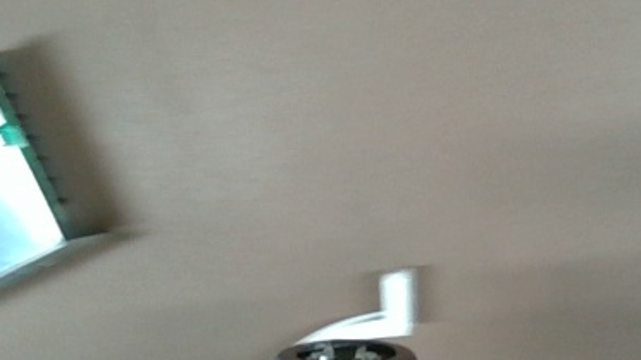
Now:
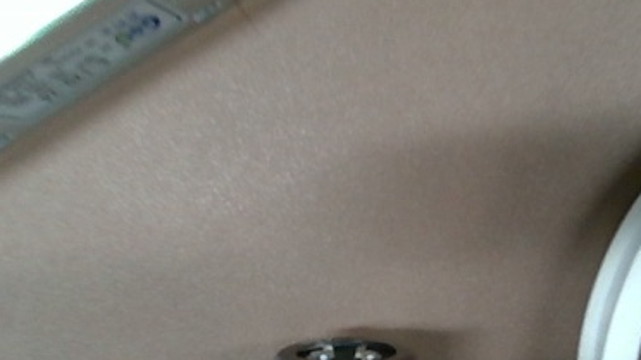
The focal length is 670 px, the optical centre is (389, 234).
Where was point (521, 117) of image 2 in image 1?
[207, 329]
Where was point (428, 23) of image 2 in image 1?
[162, 277]
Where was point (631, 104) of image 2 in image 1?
[261, 328]
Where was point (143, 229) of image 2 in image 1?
out of view
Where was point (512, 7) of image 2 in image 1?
[204, 274]
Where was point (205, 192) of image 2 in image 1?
[49, 349]
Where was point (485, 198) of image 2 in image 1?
out of view
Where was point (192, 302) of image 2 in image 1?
out of view
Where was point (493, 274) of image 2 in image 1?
out of view
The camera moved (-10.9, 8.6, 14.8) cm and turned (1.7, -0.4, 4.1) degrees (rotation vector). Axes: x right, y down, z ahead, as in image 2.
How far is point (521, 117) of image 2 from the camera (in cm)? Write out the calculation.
Same point in image 1: (207, 329)
Lens distortion: small
Without the rotation = (207, 329) rotated by (-1.7, 0.4, -4.1) degrees = (219, 362)
Parallax in x = 219 - 521 = -302 px
Pixels from centre = 219 - 389 = -170 px
Depth = (focal length × move right - pixels from centre × move ahead) / parallax = (670 × (-10.9) - (-170) × 14.8) / (-302) = (-7303 - (-2516)) / (-302) = -4787 / (-302) = 15.9 cm
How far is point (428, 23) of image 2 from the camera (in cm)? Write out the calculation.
Same point in image 1: (162, 277)
Lens distortion: small
Without the rotation = (162, 277) rotated by (-1.7, 0.4, -4.1) degrees = (171, 313)
Parallax in y = 313 - 23 = 290 px
Pixels from centre = 313 - 234 = 79 px
Depth = (focal length × move down - pixels from centre × move ahead) / parallax = (670 × 8.6 - 79 × 14.8) / 290 = (5762 - 1169.2) / 290 = 4592.8 / 290 = 15.8 cm
